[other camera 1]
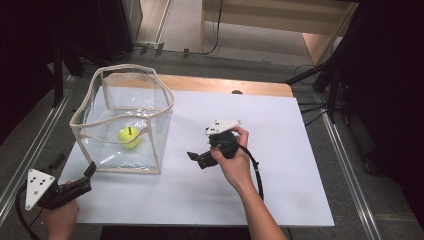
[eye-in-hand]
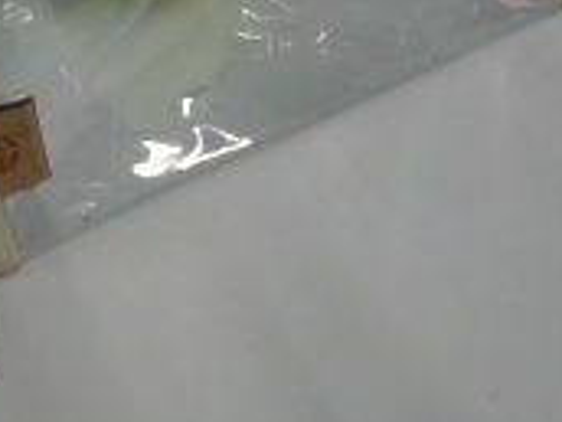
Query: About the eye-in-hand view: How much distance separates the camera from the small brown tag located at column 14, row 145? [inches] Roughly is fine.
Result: I'd estimate 8 inches.
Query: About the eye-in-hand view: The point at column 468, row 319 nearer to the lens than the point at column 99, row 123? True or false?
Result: true
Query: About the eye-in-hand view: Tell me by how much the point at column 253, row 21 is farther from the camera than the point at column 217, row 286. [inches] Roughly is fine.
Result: Depth difference is 3 inches.
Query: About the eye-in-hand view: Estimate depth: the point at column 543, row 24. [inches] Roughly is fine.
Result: Its depth is about 11 inches.
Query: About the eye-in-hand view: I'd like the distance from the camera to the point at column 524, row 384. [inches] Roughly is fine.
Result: Depth: 8 inches.
